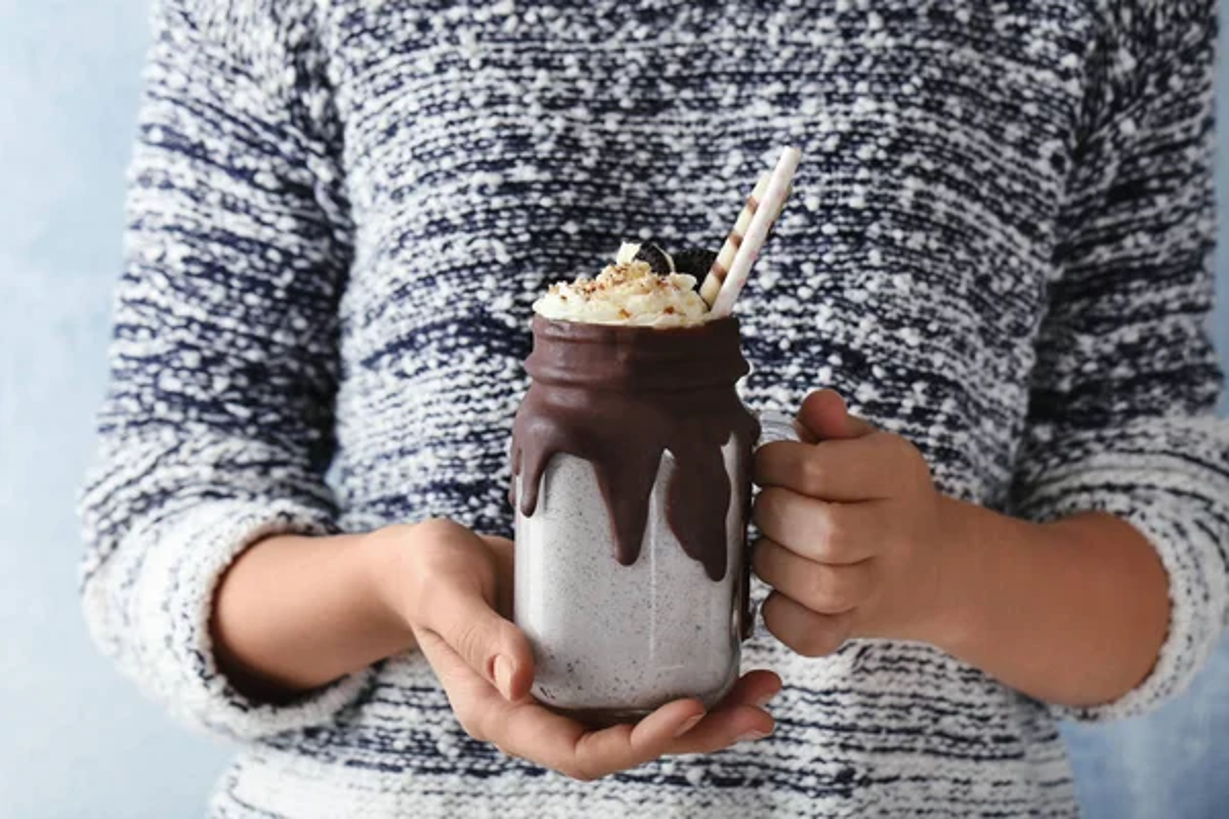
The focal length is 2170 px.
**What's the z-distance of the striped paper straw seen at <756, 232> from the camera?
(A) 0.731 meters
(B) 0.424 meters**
A

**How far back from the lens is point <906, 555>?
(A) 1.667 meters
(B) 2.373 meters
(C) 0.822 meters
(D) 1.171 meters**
C

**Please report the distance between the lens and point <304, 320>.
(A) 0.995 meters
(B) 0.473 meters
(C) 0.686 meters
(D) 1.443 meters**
A

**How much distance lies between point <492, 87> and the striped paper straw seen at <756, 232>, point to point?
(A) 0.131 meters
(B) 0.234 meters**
B

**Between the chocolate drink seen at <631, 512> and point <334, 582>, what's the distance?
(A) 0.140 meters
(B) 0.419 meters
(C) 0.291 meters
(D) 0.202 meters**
D

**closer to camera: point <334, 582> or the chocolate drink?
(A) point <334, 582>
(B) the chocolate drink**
B

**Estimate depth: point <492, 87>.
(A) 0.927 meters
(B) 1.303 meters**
A

